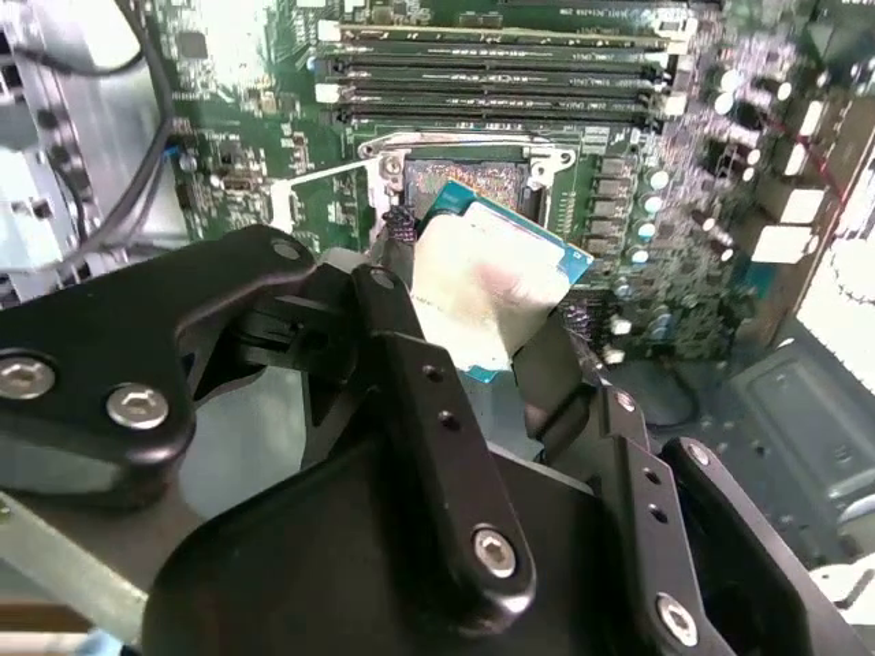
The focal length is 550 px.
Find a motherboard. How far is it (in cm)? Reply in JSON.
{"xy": [618, 122], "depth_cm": 24.8}
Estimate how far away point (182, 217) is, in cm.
29.3
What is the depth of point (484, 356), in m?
0.16
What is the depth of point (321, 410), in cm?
10.7
